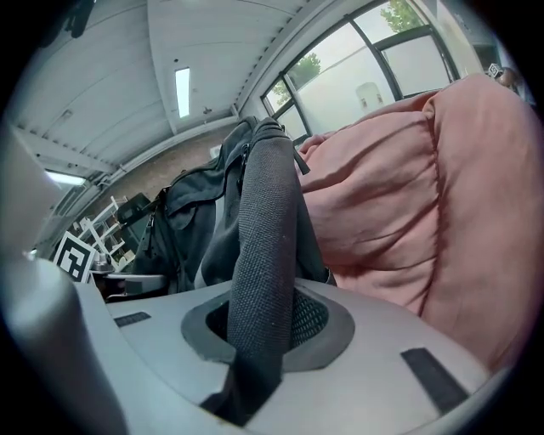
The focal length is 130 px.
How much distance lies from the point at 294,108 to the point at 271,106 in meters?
0.781

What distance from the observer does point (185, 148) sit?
2.869 metres

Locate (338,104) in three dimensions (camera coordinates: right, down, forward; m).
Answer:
(1.091, -1.842, 1.574)

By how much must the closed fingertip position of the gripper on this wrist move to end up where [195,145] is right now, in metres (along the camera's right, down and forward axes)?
(-2.135, -1.991, 2.872)

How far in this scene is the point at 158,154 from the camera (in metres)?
2.543

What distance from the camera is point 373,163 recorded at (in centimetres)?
11.9

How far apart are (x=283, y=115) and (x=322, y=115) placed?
1057 mm

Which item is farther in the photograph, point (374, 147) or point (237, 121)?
point (237, 121)

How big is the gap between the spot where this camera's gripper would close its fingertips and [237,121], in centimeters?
447.8

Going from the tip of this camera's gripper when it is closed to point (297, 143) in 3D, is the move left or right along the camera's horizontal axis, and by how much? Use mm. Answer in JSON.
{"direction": "right", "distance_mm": 605}

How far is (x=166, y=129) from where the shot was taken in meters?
2.245

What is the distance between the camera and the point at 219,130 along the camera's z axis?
3217 millimetres

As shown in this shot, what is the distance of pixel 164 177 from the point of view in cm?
271.3

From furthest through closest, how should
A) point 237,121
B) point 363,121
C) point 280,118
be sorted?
point 237,121
point 280,118
point 363,121

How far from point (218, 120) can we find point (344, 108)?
3073mm

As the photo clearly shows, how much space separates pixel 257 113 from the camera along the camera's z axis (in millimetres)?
2717

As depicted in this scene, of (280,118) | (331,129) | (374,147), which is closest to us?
(374,147)

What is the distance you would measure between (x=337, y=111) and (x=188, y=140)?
11.937ft

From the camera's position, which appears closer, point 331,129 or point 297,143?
point 331,129

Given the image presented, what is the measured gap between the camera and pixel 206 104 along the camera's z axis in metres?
2.263

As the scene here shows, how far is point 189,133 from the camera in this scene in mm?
2625

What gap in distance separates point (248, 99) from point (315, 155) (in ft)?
12.657

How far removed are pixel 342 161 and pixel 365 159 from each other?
30 mm

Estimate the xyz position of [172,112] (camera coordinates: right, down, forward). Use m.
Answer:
(-2.041, -2.100, 1.774)

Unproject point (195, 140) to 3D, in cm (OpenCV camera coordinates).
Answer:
(-215.2, -208.9, 295.2)

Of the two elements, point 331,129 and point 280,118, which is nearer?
point 331,129
